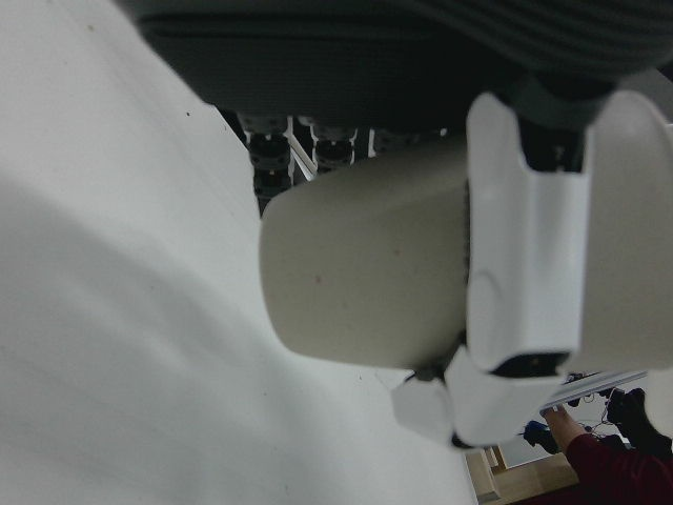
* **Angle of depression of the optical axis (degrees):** 13
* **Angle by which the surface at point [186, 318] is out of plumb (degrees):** 90
